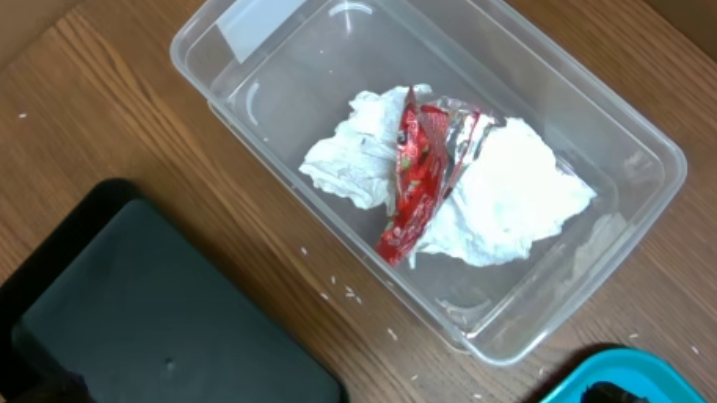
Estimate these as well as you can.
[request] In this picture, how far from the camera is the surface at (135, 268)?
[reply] 42.6 cm.
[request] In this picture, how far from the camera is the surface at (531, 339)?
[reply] 31.0 cm.
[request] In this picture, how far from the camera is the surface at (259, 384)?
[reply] 40.4 cm.
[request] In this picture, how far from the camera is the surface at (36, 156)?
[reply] 45.3 cm.
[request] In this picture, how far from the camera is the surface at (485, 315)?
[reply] 41.2 cm.
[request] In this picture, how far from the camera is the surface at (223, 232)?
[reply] 43.4 cm.
